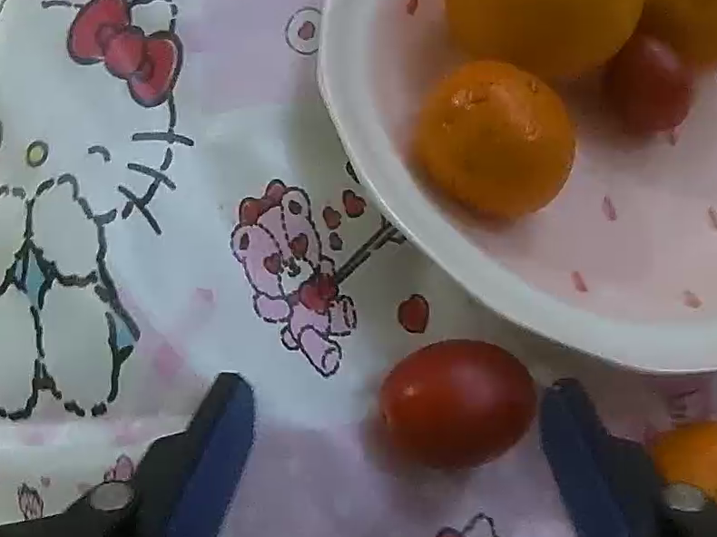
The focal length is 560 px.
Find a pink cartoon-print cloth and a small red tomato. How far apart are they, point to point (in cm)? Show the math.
Pink cartoon-print cloth: at (97, 196), depth ≈ 13.4 cm
Small red tomato: at (460, 405), depth ≈ 12.6 cm
Difference across the image ≈ 10.7 cm
Depth difference = 13.4 − 12.6 = 0.8 cm
Distance = √(difference across the image² + depth difference²) = √(10.7² + 0.8²) = 10.7 cm
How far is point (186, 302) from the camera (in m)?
0.135
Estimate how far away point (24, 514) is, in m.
0.110
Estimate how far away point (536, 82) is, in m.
0.145
